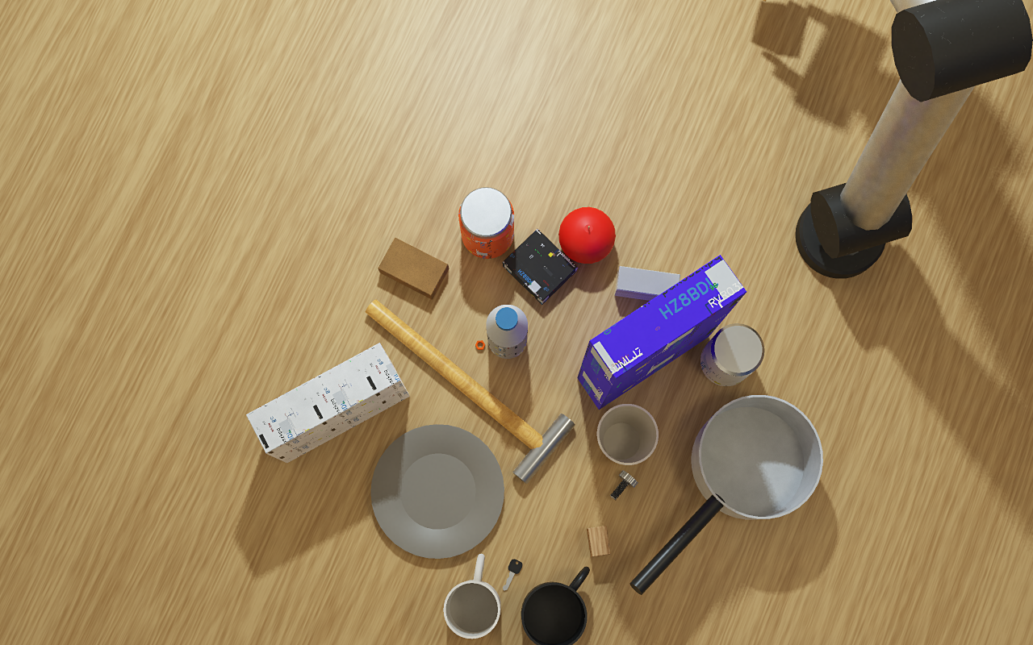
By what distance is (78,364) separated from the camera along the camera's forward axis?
72.34 inches

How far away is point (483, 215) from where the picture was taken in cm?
175.5

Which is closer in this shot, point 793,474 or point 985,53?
point 985,53

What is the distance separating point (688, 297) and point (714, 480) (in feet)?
1.232

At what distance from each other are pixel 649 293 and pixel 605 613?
46.1 cm

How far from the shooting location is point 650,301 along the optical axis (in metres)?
1.539

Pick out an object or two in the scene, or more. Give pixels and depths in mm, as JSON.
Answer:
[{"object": "can", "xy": [732, 355], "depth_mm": 1730}, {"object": "box", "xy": [658, 331], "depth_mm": 1532}]

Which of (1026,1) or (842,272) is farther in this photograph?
(1026,1)

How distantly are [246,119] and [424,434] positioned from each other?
0.556 metres

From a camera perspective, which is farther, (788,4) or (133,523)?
(788,4)

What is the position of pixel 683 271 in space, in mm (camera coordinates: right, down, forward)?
(247, -76, 1865)

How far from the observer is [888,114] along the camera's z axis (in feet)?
4.770

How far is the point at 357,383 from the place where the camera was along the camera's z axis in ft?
5.486

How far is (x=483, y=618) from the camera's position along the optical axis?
1.765 meters

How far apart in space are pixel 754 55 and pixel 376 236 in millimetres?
643

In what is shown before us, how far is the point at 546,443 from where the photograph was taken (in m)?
1.790

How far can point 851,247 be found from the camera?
1.721 m

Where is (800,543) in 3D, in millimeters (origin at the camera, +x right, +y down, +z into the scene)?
(405, 315, 1790)
